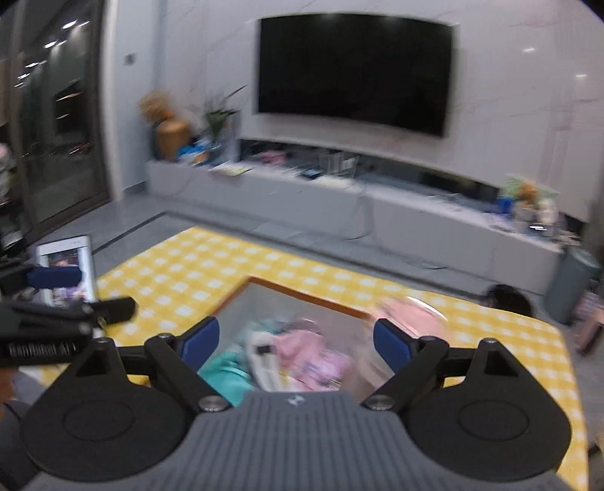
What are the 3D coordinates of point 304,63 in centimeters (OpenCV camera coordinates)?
(4.4, -111.6, 138.9)

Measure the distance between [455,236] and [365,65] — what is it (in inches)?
40.84

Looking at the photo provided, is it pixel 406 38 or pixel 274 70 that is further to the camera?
pixel 274 70

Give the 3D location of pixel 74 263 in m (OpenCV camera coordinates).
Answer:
(-0.423, 0.017, 0.416)

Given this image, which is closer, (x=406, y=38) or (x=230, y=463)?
(x=230, y=463)

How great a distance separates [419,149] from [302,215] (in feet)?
2.626

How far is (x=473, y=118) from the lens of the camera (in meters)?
1.204

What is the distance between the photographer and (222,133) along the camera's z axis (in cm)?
181.9

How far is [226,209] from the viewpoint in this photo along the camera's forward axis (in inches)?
76.26

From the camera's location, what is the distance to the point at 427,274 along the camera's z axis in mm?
1399

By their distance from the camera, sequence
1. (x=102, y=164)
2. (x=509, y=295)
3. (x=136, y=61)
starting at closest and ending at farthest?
1. (x=509, y=295)
2. (x=136, y=61)
3. (x=102, y=164)

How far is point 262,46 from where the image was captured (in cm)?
142.1

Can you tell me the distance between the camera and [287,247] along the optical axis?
1563 millimetres

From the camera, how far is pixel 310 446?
44mm

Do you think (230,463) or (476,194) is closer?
(230,463)

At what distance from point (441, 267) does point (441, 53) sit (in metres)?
1.179

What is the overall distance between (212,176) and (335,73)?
3.506ft

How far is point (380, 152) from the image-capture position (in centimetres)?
155.7

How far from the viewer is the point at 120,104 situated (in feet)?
5.669

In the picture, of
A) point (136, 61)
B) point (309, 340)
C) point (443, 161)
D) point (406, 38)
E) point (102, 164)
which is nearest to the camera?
point (309, 340)

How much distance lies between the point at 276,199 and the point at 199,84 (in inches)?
46.66

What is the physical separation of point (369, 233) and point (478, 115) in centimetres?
95.1

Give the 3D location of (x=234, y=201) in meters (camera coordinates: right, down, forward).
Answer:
(-0.420, -0.358, 1.871)
